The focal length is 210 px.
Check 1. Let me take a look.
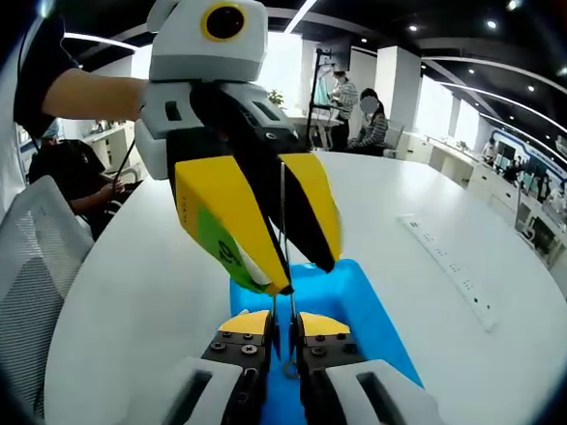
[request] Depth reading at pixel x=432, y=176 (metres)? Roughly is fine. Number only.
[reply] 0.69
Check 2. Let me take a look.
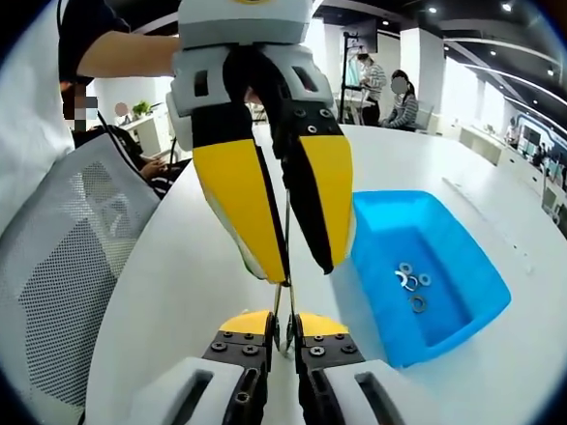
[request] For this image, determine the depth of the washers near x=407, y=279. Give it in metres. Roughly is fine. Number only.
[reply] 0.16
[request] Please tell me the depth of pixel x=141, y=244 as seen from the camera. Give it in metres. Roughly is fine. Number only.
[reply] 0.22
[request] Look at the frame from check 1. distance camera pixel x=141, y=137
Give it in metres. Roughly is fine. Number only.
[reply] 0.07
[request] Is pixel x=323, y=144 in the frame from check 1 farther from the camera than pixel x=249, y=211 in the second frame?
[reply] yes
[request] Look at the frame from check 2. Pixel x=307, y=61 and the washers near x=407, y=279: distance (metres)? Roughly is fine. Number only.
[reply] 0.20
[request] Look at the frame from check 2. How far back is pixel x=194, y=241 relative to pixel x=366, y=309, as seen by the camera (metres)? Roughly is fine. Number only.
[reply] 0.07
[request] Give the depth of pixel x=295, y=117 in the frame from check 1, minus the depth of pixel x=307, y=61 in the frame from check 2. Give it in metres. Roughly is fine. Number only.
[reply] 1.92
